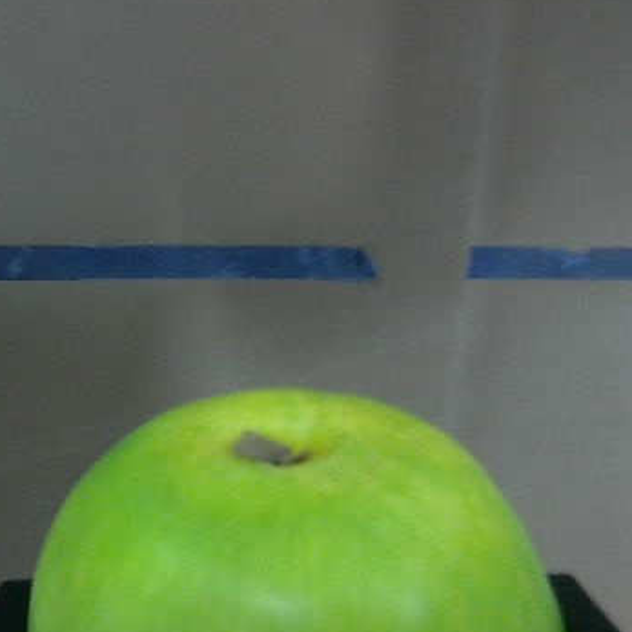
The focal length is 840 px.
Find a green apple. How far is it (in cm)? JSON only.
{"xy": [281, 560], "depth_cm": 12.5}
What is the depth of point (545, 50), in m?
0.242
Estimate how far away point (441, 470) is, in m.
0.156
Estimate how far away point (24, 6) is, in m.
0.223
